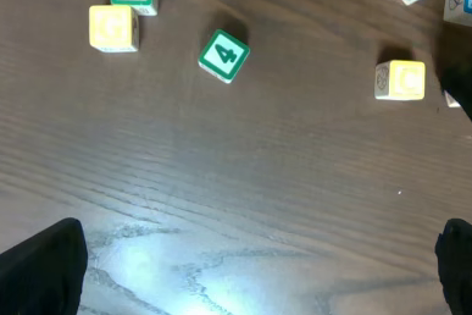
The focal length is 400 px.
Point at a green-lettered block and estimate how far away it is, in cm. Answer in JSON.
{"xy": [222, 59], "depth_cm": 30.0}
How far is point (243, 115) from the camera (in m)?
0.330
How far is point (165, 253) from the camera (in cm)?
32.0
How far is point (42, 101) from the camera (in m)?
0.313
